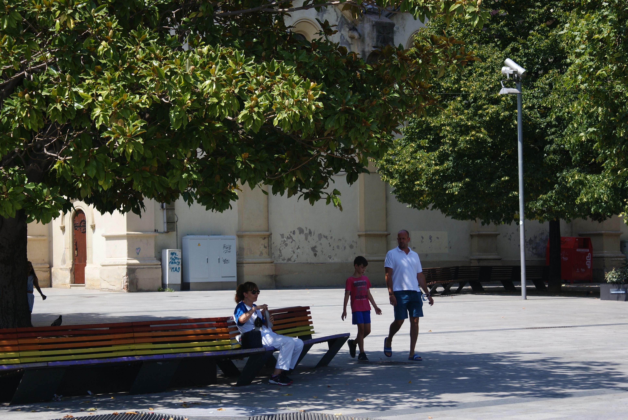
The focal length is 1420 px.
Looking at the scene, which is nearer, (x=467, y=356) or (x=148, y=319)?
(x=467, y=356)

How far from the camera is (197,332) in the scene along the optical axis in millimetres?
15195

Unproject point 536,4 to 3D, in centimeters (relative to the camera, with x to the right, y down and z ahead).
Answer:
(657, -606, 4191)

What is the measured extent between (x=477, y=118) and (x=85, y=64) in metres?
28.2

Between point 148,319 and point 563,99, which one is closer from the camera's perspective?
point 148,319

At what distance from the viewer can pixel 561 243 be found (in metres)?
58.8

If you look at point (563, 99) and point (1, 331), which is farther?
point (563, 99)

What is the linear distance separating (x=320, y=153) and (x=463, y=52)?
209 centimetres

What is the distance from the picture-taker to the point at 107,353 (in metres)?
14.2

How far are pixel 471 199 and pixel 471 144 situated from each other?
1996 millimetres

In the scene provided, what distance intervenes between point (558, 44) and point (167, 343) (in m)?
27.3

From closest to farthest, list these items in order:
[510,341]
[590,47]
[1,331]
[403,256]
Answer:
[1,331]
[403,256]
[510,341]
[590,47]

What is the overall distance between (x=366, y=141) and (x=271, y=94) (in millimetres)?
1398

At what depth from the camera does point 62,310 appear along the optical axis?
35.5 m

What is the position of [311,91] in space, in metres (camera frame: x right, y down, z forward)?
(-0.02, -0.97, 11.62)

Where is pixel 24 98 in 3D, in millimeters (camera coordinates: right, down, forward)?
(-2296, -888, 11281)

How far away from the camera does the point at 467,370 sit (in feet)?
55.1

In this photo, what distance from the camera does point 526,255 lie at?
64.9m

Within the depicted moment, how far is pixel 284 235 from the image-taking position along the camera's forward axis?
5503cm

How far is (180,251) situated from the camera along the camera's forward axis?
50.8 m

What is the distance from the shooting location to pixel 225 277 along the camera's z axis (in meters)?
52.2

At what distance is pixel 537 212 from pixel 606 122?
10.4 metres

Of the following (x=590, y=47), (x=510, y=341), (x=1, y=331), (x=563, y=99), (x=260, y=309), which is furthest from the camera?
(x=563, y=99)
